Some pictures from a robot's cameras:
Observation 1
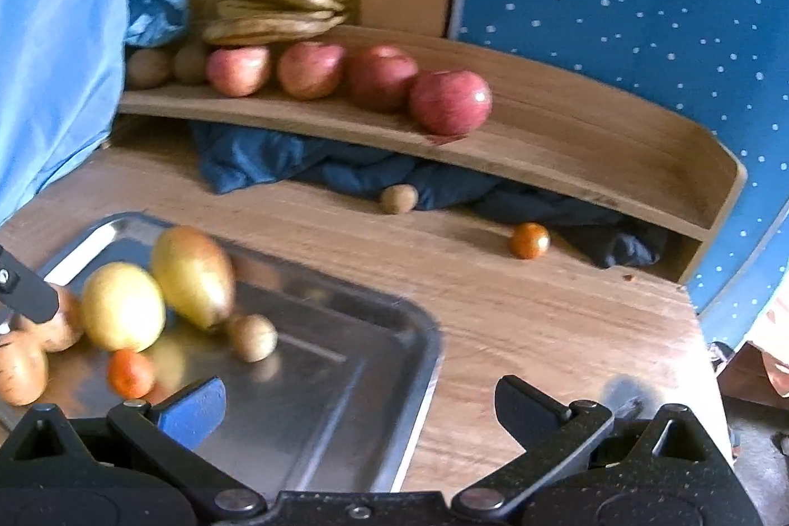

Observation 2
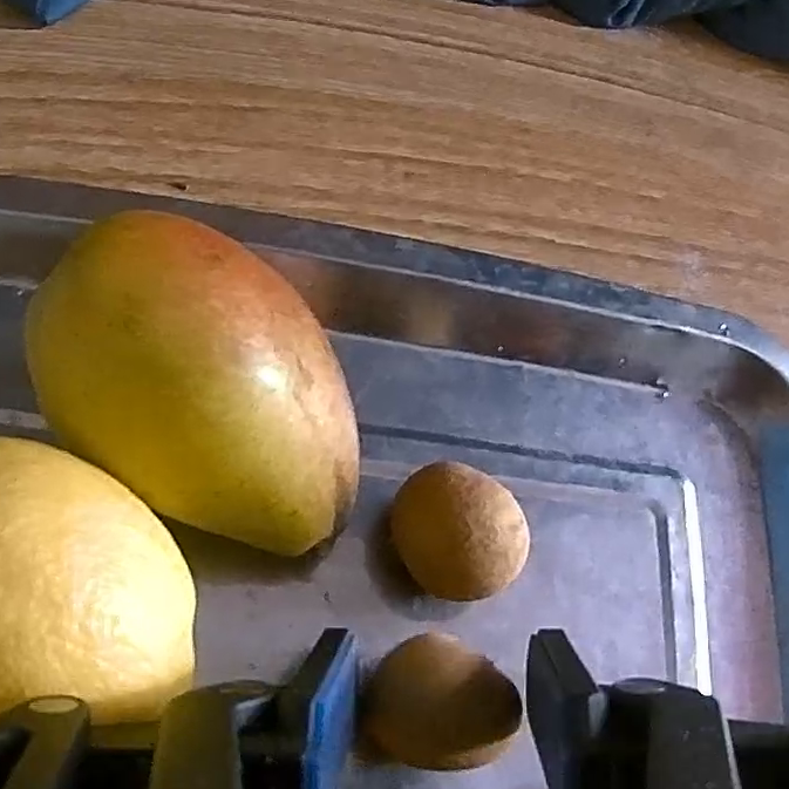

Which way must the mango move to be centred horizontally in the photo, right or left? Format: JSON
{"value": "right"}

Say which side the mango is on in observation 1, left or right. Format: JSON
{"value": "left"}

